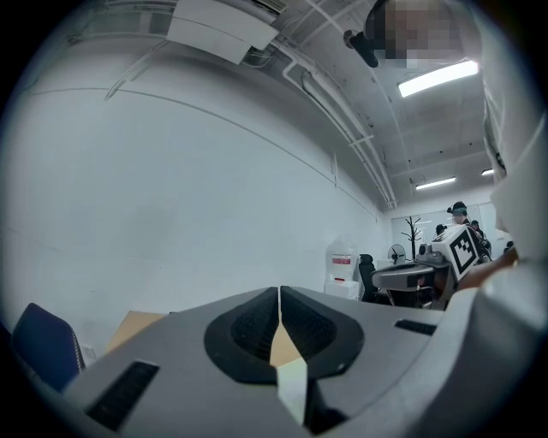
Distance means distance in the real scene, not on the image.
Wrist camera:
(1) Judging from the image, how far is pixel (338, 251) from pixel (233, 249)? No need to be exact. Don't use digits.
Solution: One hundred six centimetres.
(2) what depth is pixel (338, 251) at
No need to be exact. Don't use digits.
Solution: One hundred twenty-seven centimetres.
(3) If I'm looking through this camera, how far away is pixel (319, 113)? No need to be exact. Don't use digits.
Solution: One hundred eighty-three centimetres.
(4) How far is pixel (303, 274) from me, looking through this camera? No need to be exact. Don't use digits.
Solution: One hundred twelve centimetres.
